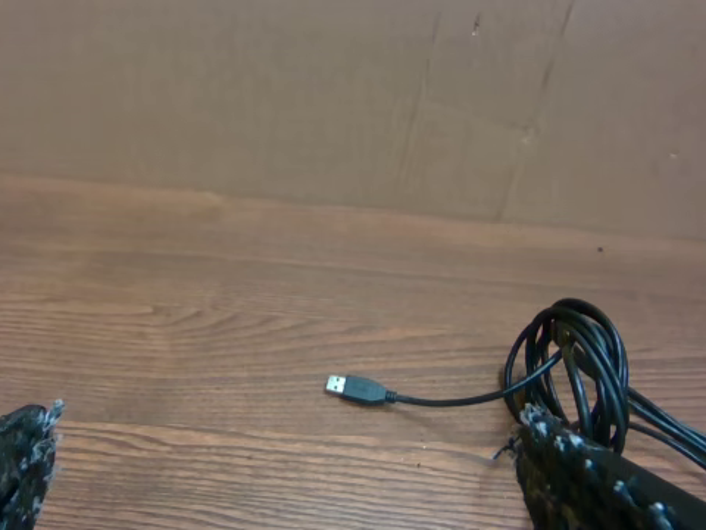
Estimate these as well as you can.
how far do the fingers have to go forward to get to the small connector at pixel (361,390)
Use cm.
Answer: Looks like 18.7 cm.
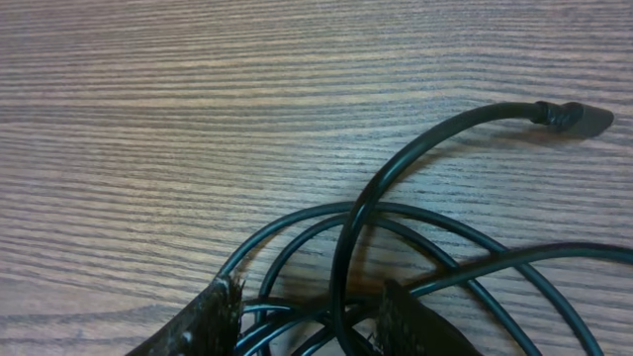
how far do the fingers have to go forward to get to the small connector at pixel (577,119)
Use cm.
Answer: Looks like 4.7 cm.
